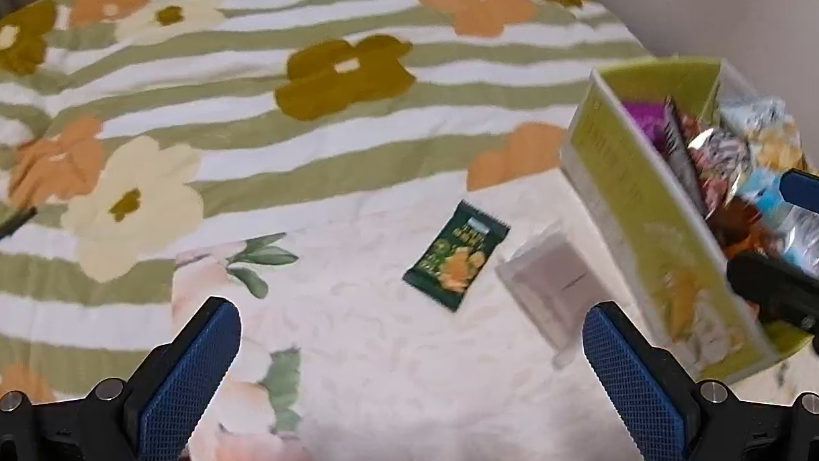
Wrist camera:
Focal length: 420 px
Prompt: For my lab report, what is the width of the dark green cracker packet at pixel (464, 246)?
Response: It's about 2.1 inches across.

Prompt: I'd like the distance from the camera to the dark green cracker packet at pixel (464, 246).
Response: Maybe 15.6 inches.

Prompt: Please tell me the depth of the striped floral quilt at pixel (128, 125) as seen from the camera.
Response: 26.9 inches from the camera.

